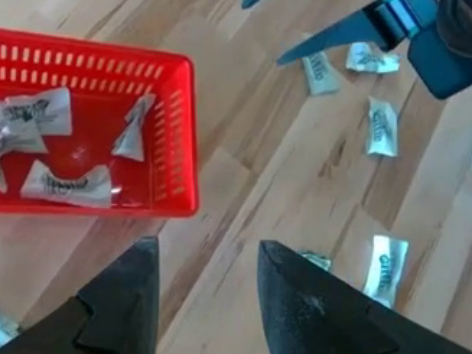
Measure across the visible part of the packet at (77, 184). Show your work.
Actual size ≈ 5.9 cm
Endpoints: (25, 181), (110, 187)
Size in the image = √((110 − 25)² + (187 − 181)²) = 85 px
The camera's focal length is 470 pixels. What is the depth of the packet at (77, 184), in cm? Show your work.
Depth = focal length × actual size ÷ size in the image = 470 × 5.9 ÷ 85 = 32.6 cm
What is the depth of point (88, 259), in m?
0.329
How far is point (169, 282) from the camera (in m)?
0.345
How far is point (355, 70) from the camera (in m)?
0.454
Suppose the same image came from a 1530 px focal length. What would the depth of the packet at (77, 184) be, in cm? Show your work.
Depth = focal length × actual size ÷ size in the image = 1530 × 5.9 ÷ 85 = 106.2 cm
